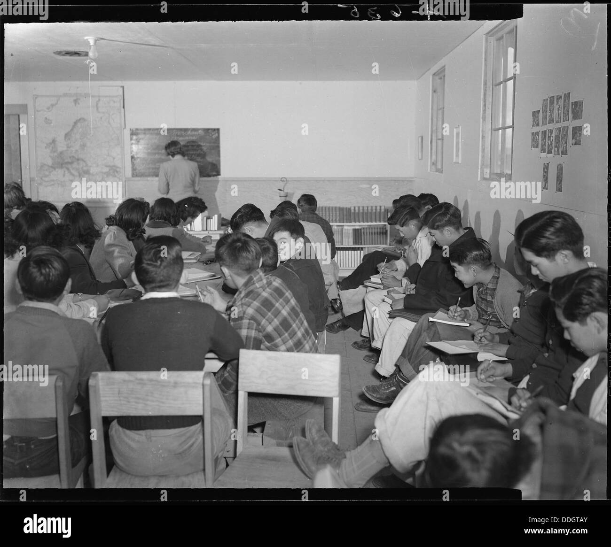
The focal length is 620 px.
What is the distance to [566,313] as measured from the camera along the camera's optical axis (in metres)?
2.05

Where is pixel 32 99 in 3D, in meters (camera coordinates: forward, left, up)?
(8.62, 3.82, 2.43)

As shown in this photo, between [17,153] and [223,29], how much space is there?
4.99 meters

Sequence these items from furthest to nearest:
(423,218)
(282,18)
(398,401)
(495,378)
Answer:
(423,218), (282,18), (495,378), (398,401)

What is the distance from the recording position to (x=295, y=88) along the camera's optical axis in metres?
8.42

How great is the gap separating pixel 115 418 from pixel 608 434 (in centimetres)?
169

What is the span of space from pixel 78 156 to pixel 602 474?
817 cm

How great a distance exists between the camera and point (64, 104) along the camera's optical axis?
860cm

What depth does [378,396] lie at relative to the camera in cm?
378

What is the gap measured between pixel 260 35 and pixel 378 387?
3325 mm

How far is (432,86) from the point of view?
750 centimetres

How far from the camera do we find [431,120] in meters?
7.61

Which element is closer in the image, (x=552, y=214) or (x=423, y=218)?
(x=552, y=214)

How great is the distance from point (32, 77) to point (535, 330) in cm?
784

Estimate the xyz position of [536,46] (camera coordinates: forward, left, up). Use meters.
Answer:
(3.96, -1.49, 1.46)

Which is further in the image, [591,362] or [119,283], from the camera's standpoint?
[119,283]

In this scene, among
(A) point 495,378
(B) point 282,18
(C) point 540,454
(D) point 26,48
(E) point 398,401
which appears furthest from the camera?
(D) point 26,48

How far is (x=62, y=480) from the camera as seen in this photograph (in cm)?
214

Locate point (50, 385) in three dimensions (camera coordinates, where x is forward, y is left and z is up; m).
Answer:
(2.00, 0.83, -0.37)

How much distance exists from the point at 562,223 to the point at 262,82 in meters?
6.57

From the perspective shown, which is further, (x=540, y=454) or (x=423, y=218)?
(x=423, y=218)

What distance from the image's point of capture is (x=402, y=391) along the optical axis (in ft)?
7.45

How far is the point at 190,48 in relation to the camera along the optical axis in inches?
241
